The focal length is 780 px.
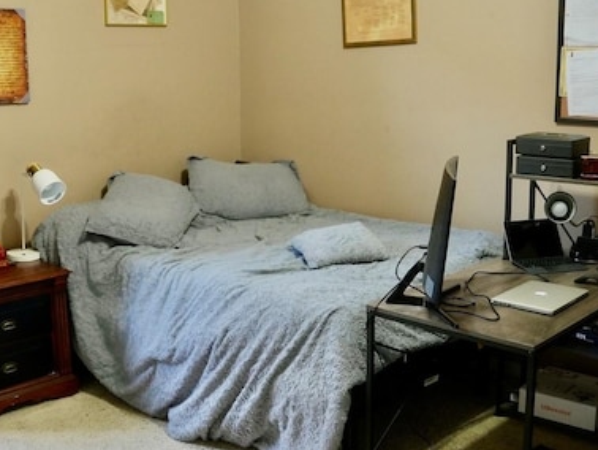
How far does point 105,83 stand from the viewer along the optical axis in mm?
3827

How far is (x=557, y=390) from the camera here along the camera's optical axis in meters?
3.04

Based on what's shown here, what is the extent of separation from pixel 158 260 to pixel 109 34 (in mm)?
1283

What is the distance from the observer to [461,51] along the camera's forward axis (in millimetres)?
3512

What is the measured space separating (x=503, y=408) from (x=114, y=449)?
1538 millimetres

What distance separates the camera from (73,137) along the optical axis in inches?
147

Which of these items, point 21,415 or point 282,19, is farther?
point 282,19

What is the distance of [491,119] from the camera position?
11.3ft

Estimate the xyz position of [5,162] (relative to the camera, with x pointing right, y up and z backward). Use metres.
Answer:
(-1.34, 0.29, -3.50)

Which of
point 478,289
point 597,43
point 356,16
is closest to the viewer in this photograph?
point 478,289

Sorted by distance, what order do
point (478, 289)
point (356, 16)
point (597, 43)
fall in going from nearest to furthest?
1. point (478, 289)
2. point (597, 43)
3. point (356, 16)

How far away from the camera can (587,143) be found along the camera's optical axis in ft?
9.61

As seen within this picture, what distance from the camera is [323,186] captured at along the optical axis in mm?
4184

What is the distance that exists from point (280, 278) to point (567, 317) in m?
1.05

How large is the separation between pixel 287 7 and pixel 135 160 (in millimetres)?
1157

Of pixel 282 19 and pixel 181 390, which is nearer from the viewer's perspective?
pixel 181 390

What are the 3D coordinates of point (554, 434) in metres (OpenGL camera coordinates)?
(0.97, -0.79, -3.04)

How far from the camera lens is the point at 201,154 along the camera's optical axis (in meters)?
4.32

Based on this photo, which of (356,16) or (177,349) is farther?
(356,16)

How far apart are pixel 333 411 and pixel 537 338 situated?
70 centimetres

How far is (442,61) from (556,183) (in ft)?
2.80

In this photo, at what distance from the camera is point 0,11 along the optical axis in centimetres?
338

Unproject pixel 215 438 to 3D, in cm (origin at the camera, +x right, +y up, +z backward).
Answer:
(-31, -79, -291)
